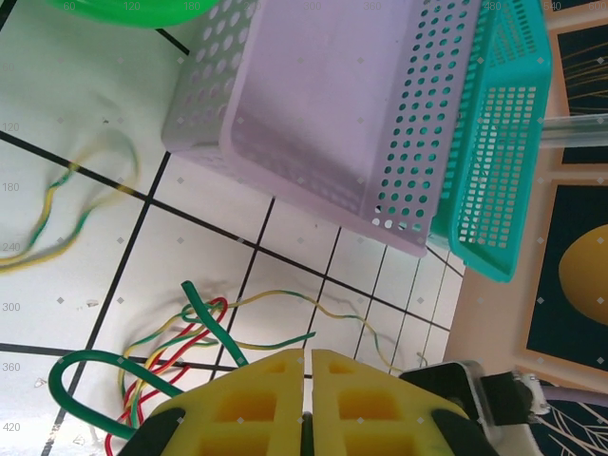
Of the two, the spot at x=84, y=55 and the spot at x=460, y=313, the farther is the spot at x=460, y=313.
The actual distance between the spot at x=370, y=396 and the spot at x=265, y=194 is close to two hundred fifty millimetres.
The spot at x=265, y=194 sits three hundred ten millimetres from the camera.
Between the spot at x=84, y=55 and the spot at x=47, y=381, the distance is one hundred eighty-one millimetres.
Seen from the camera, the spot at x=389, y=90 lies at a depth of four hundred twenty-three millimetres.
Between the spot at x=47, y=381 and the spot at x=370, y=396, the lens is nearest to the spot at x=370, y=396.
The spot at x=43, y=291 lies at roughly two hundred two millimetres from the camera.
